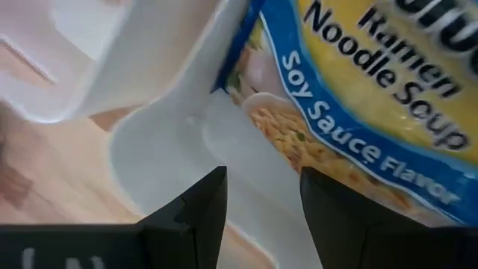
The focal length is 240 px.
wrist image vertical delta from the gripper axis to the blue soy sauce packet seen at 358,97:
1.5 inches up
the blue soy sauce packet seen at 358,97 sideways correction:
1.2 inches to the right
